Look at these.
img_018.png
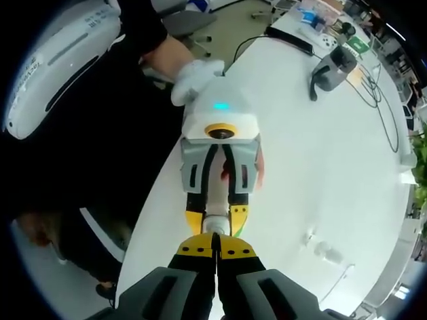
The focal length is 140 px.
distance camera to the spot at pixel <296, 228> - 22 centimetres
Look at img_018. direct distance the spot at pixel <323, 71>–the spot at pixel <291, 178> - 26 centimetres
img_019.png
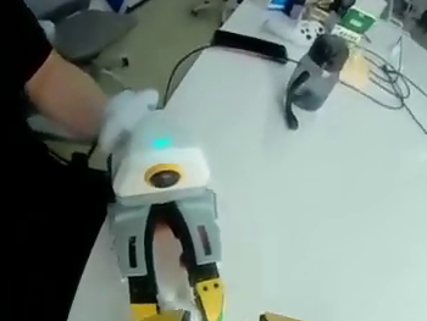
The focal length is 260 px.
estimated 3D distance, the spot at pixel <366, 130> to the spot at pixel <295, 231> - 29 centimetres
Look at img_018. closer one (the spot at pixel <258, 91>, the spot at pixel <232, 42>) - The spot at pixel <258, 91>
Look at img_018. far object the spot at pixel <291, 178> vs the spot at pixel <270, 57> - The spot at pixel <270, 57>
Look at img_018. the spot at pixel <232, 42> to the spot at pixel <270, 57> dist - 144 centimetres
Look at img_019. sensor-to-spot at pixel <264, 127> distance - 39 centimetres
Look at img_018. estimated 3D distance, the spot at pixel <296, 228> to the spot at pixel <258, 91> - 28 centimetres
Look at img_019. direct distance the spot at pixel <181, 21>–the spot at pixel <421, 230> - 245 centimetres
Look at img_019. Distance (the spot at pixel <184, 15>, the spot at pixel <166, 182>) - 258 centimetres
